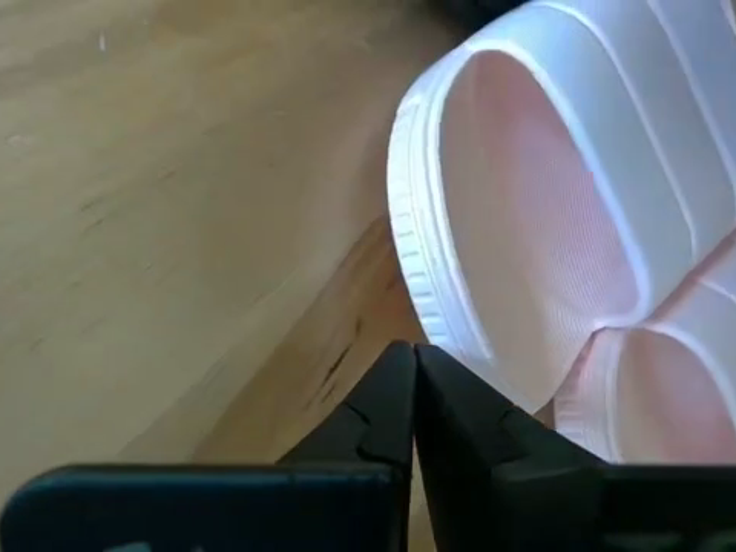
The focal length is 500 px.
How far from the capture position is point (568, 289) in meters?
0.14

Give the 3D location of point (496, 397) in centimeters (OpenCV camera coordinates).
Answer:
(2.0, 1.9, 7.7)

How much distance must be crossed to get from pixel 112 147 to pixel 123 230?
1.7cm

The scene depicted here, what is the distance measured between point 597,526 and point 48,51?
117 mm

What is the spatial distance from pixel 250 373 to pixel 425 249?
50mm

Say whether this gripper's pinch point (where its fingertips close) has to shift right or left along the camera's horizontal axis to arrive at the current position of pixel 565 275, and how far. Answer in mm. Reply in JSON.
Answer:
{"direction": "right", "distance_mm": 46}

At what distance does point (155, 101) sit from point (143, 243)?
31 mm

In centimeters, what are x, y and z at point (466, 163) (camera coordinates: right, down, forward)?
(2.5, -2.9, 12.7)

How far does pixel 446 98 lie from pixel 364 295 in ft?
0.18

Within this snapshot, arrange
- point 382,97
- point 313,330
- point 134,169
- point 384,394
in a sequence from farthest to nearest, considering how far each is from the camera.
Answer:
point 382,97 → point 313,330 → point 134,169 → point 384,394

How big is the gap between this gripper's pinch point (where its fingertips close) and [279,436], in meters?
0.04

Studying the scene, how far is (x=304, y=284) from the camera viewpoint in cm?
12.3

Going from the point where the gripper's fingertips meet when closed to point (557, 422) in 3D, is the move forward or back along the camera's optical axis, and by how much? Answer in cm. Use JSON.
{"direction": "forward", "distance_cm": 4.2}

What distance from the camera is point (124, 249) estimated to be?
100mm

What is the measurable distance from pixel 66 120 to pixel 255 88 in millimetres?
43

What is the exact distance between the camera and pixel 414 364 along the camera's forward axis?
9.2cm

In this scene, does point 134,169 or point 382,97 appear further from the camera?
point 382,97

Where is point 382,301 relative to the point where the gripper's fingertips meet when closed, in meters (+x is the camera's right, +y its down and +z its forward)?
(-0.008, -0.013, 0.028)

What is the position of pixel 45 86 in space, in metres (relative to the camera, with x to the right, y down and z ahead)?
(-0.061, -0.036, 0.095)

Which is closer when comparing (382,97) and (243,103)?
(243,103)

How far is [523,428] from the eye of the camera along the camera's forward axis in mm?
67

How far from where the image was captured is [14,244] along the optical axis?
0.09m

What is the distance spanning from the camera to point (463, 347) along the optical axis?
0.391 feet

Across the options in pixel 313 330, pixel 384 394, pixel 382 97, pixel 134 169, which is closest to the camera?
pixel 384 394

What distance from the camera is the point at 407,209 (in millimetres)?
120

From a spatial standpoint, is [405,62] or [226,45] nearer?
[226,45]

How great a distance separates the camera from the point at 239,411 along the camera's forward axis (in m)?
0.11
